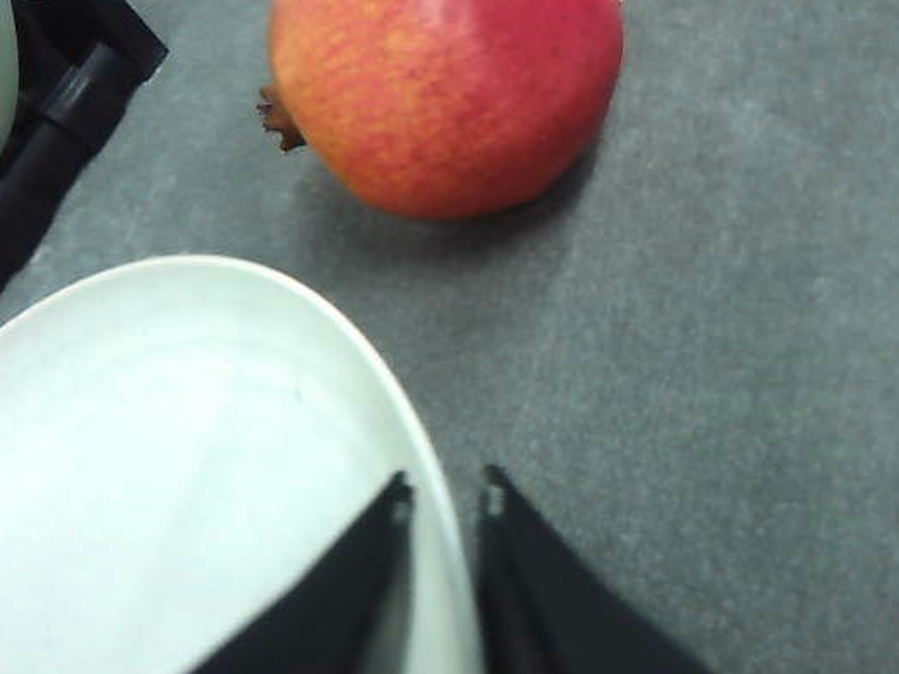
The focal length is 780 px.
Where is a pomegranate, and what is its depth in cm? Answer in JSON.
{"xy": [446, 30], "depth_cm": 14.8}
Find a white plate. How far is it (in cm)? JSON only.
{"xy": [122, 475], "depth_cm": 17.5}
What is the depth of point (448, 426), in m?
0.176
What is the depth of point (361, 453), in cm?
14.1
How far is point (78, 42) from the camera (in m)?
0.295
